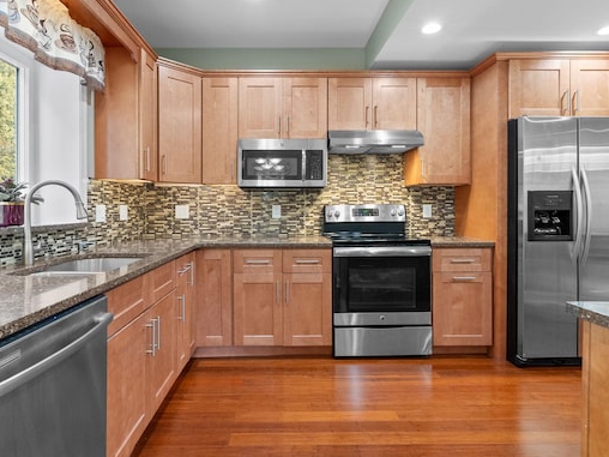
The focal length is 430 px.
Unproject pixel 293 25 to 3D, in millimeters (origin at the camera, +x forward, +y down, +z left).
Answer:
(3300, -1576, 93)

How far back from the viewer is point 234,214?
3.79m

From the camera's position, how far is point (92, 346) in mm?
1335

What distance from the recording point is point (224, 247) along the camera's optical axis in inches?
126

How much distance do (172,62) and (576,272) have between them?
10.9ft

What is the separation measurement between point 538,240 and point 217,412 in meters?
2.43

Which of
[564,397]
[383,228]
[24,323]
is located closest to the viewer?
[24,323]

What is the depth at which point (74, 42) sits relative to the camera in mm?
2220

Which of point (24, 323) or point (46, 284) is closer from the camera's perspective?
point (24, 323)

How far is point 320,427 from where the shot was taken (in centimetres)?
220

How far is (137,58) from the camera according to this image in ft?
9.33

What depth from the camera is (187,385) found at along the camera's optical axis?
2.70 meters

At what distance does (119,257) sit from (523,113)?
2.97 meters

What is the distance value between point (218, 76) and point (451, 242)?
7.49ft

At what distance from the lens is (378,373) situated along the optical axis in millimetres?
2966

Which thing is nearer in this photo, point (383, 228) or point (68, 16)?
point (68, 16)

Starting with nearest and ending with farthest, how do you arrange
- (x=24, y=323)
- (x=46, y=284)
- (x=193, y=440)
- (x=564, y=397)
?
(x=24, y=323) < (x=46, y=284) < (x=193, y=440) < (x=564, y=397)

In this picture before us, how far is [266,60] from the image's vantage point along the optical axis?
3.75m

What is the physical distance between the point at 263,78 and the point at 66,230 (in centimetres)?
195

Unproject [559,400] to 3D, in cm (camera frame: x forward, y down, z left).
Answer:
(261, 101, -150)

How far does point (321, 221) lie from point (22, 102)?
2.39m

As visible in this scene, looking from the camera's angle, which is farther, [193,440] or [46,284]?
[193,440]

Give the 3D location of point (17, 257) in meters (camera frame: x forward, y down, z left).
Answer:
(1.98, 0.14, 1.38)
